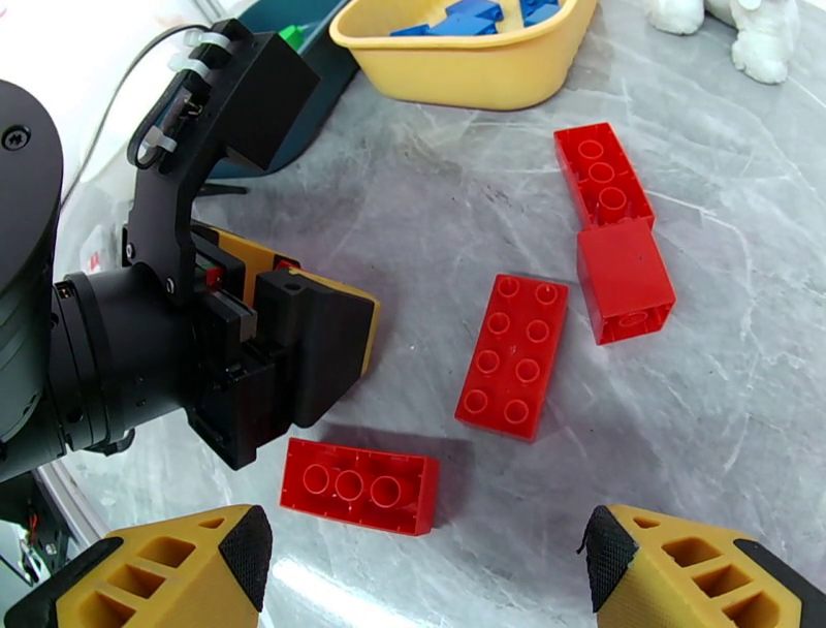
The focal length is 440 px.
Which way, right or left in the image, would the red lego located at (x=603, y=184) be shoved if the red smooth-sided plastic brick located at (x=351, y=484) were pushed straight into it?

Right.

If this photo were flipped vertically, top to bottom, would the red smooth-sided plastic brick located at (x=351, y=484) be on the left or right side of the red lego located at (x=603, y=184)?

Left.

